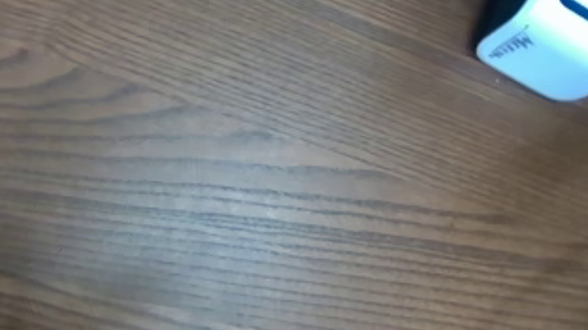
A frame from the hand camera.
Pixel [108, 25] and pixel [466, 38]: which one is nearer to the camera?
pixel [108, 25]
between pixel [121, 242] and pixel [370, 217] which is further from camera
pixel [370, 217]
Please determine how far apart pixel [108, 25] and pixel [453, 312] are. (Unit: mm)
285
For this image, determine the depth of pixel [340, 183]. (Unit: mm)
396
